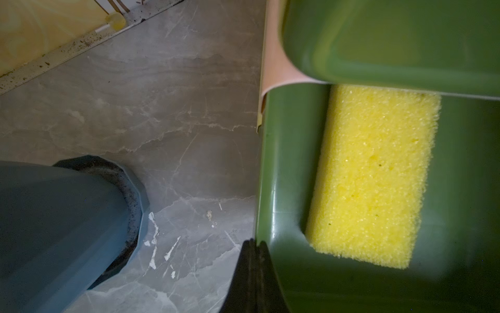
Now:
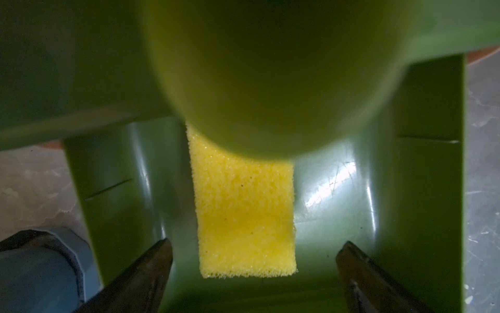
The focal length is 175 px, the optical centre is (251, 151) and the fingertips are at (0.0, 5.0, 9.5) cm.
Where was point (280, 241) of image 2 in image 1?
[401, 230]
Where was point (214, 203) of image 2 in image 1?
[350, 176]
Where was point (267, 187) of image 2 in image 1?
[401, 173]
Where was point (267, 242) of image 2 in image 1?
[389, 228]
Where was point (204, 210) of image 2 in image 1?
[338, 180]
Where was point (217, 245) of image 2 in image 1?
[342, 220]
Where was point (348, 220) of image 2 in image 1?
[445, 230]
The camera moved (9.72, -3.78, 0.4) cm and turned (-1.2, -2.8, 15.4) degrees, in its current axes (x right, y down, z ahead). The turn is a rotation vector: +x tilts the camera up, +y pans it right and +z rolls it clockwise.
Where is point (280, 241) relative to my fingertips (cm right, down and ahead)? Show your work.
Same point in image 1: (401, 230)
Lens distortion: small
Without the rotation = (401, 230) rotated by (1.2, 2.8, -15.4) degrees = (431, 184)
Shift in x = 431 - 280 = 151 px
Pixels from centre = 431 - 251 = 180 px
Depth = (focal length · move right - pixels from centre · move ahead) / shift = (175 · 9.72 - 180 · 0.4) / 151 = (1701 - 72) / 151 = 1629 / 151 = 10.8 cm
Right of the camera ≈ 1.8 cm
Down from the camera ≈ 5.2 cm
Offset = (right, down, depth) - fingertips = (1.8, 5.2, 10.8) - (0.0, 5.0, 9.5) = (1.8, 0.2, 1.3) cm
Between the fingers? maybe
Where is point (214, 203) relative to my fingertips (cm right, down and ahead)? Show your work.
Same point in image 1: (350, 176)
Lens distortion: small
Without the rotation = (350, 176) rotated by (1.2, 2.8, -15.4) degrees = (364, 144)
Shift in x = 364 - 214 = 150 px
Pixels from centre = 364 - 251 = 113 px
Depth = (focal length · move right - pixels from centre · move ahead) / shift = (175 · 9.72 - 113 · 0.4) / 150 = (1701 - 45.2) / 150 = 1655.8 / 150 = 11.0 cm
Right of the camera ≈ -2.3 cm
Down from the camera ≈ 3.0 cm
Offset = (right, down, depth) - fingertips = (-2.3, 3.0, 11.0) - (0.0, 5.0, 9.5) = (-2.3, -2.0, 1.5) cm
Between the fingers? no
